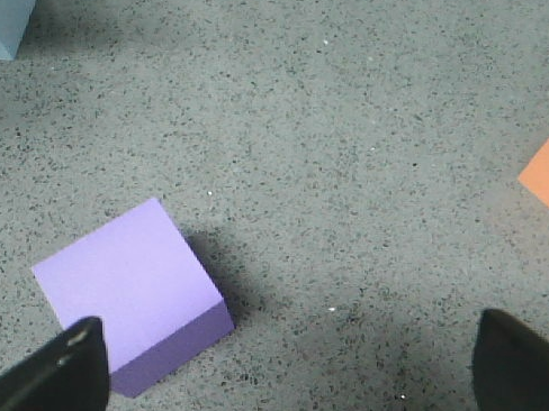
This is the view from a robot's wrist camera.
The camera is separated from the point at (81, 100) by 348 millimeters.
Relative to the camera, the point at (498, 121) sits at a depth of 340 millimeters.
Relative to the point at (253, 410), the point at (547, 21) is further back by 99 millimeters.
Comparing the point at (71, 289) with the point at (423, 52), the nearer to the camera is the point at (71, 289).
